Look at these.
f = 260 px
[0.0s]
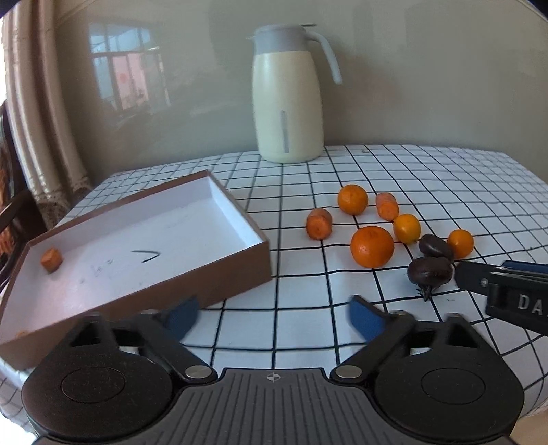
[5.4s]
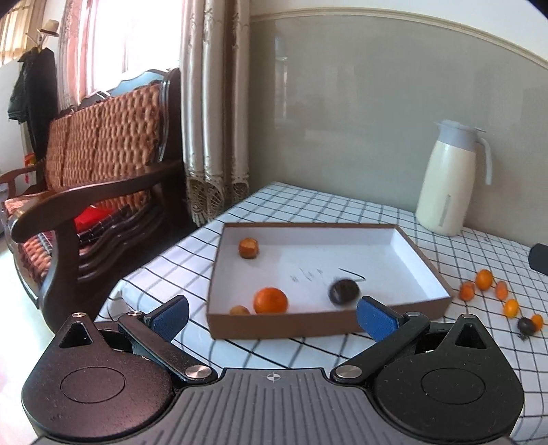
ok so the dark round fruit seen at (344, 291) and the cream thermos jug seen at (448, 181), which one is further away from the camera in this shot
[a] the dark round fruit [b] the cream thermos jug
[b]
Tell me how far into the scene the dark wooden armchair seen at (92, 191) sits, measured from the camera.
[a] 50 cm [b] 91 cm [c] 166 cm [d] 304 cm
[a]
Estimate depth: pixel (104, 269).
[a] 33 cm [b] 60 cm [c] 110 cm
[b]
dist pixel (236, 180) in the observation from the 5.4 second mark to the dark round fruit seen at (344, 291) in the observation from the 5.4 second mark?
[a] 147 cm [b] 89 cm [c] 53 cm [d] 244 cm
[c]
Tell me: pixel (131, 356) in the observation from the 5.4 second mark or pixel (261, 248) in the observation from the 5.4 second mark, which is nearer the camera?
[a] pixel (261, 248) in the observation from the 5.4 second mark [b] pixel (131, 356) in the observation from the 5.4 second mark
[b]
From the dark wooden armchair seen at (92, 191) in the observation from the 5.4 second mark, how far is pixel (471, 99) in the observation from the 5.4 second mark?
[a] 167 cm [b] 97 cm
[b]
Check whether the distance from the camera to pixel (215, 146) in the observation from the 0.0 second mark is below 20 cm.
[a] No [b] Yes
[a]
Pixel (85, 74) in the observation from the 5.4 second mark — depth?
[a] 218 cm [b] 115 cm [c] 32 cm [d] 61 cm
[b]
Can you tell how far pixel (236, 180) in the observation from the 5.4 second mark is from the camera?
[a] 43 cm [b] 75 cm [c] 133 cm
[b]
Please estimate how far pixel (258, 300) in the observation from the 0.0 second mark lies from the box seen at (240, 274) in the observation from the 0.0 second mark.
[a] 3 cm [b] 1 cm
[a]
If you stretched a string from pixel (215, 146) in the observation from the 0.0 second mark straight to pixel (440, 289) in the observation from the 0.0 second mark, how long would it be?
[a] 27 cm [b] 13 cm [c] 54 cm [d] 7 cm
[c]
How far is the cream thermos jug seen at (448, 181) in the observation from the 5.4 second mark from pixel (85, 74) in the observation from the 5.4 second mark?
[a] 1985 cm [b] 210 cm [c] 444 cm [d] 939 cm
[b]
